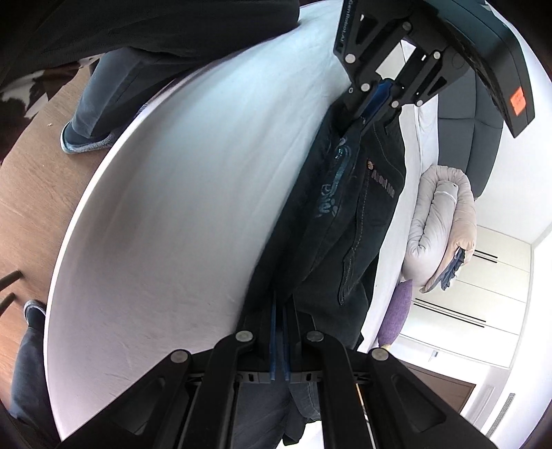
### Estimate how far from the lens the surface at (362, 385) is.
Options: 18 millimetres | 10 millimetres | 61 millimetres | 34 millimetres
61 millimetres

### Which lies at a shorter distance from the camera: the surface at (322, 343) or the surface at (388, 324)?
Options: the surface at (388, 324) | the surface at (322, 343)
the surface at (322, 343)

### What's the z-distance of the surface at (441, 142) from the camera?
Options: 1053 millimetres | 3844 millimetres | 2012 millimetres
1053 millimetres

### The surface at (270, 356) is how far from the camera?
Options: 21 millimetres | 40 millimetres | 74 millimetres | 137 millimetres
74 millimetres

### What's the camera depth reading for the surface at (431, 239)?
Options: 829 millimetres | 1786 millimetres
829 millimetres

